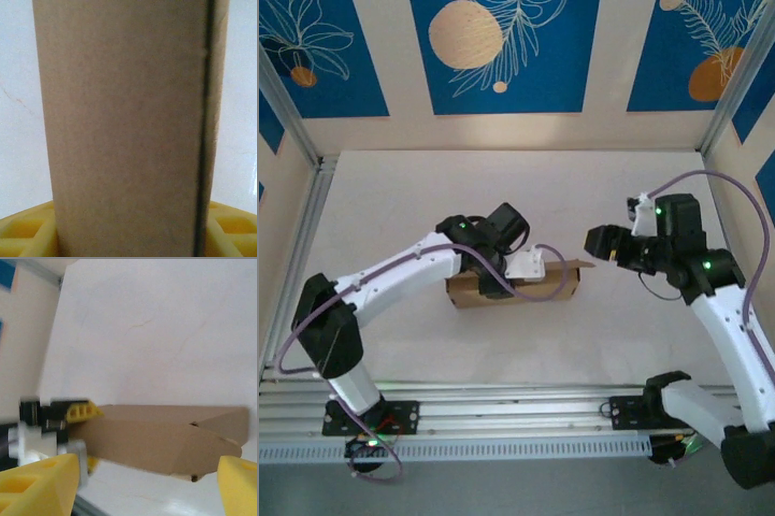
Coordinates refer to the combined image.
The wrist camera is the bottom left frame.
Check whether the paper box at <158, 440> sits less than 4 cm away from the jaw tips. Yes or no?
no
